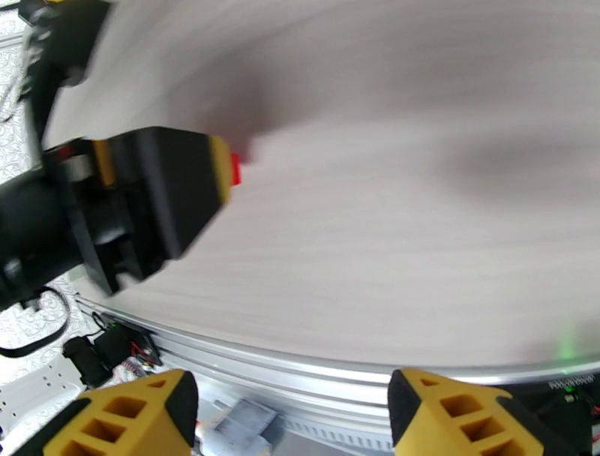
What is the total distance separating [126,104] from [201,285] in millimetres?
190

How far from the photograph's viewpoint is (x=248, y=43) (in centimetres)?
16.9

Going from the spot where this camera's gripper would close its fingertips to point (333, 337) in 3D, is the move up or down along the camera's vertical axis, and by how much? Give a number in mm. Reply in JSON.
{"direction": "down", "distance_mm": 30}

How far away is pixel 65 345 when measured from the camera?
1.160ft

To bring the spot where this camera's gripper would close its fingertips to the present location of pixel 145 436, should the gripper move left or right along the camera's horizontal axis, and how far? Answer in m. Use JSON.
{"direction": "left", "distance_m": 0.037}

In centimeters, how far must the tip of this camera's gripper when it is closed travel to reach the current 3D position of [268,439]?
26.6

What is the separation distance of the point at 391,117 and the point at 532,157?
0.08m

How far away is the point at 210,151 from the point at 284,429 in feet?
1.06

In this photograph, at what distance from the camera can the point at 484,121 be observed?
0.12 meters

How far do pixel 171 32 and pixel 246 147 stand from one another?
0.392ft

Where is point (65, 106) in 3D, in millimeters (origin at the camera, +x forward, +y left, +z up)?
(324, 330, 179)

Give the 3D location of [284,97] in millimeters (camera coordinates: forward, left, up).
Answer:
(174, 7, 78)

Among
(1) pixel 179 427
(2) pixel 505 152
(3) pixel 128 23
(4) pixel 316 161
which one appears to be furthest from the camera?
(3) pixel 128 23

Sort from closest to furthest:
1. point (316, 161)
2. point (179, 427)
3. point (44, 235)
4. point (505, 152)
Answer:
1. point (179, 427)
2. point (44, 235)
3. point (505, 152)
4. point (316, 161)

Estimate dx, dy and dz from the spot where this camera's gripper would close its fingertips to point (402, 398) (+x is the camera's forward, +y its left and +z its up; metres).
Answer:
(-0.012, -0.028, 0.000)

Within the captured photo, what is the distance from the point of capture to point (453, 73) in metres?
0.12

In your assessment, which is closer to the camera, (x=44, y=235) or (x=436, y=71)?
(x=44, y=235)

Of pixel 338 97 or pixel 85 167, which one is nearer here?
pixel 85 167

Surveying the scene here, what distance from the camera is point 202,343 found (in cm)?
33.2

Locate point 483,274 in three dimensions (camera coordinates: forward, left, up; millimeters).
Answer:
(153, -105, -24)

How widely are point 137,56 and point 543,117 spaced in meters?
0.30

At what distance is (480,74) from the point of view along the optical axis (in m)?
0.12

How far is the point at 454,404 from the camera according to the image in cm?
7.0

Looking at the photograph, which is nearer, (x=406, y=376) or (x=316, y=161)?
(x=406, y=376)

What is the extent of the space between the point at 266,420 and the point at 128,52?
0.40 metres

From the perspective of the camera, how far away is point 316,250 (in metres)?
0.20

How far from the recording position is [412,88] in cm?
13.7
